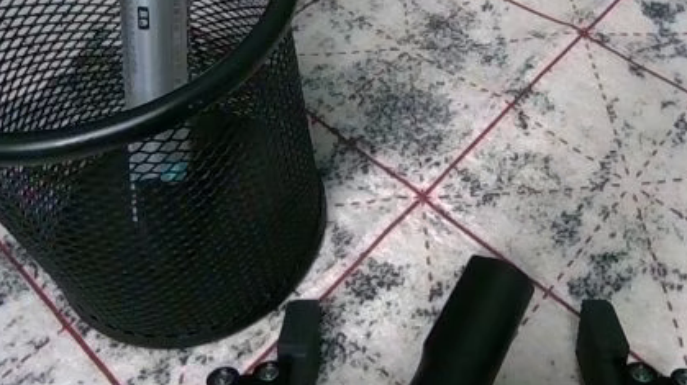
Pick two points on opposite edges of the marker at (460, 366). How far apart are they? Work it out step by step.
Physical size ≈ 1.9 cm
Endpoints: (423, 350), (492, 380)
Size in pixels = √((492 − 423)² + (380 − 350)²) = 75 px
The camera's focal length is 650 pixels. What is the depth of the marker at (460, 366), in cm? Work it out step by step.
Distance from the camera = focal length × physical size / size in pixels = 650 × 1.9 / 75 = 16.5 cm
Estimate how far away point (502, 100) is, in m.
0.23
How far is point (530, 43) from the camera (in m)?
0.25
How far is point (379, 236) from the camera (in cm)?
20.0
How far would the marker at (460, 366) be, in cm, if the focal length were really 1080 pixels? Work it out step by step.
Distance from the camera = focal length × physical size / size in pixels = 1080 × 1.9 / 75 = 27.4 cm
